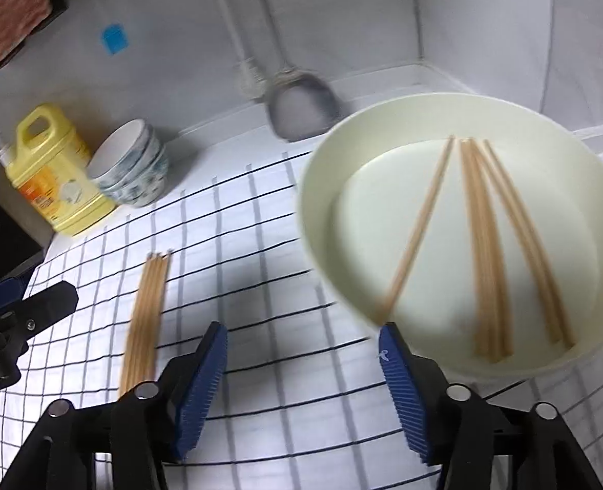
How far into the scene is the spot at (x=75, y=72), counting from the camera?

approx. 32.9 cm

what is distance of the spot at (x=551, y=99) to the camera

approx. 22.7 cm

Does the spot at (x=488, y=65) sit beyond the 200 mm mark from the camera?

yes

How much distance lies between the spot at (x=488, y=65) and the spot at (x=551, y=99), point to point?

approx. 9.9 cm

